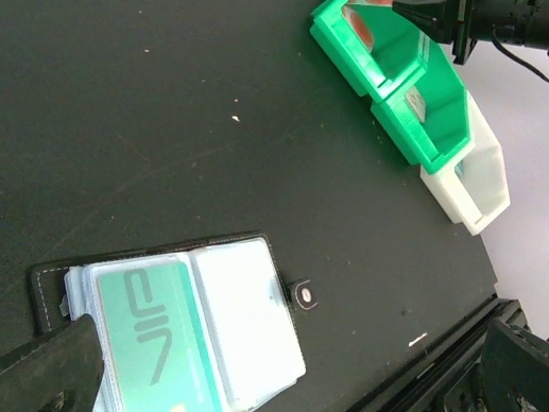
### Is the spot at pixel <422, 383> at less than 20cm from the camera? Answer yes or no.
No

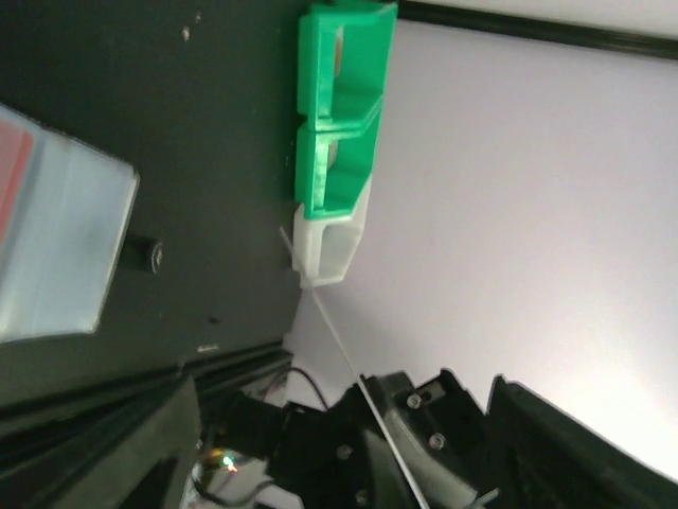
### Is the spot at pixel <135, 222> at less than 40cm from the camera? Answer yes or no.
Yes

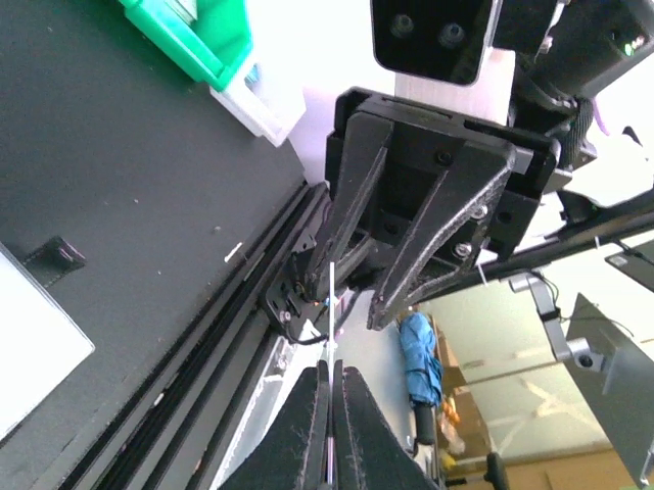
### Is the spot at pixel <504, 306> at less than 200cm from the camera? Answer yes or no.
No

